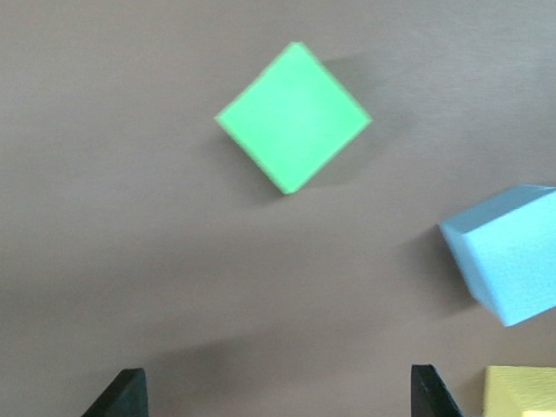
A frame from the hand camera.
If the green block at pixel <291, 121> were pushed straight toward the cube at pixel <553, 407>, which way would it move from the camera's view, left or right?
right
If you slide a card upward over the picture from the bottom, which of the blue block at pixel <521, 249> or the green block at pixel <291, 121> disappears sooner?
the blue block
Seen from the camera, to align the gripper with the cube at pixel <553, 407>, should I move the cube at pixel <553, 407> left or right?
left
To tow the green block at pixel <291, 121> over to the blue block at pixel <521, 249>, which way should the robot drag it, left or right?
right
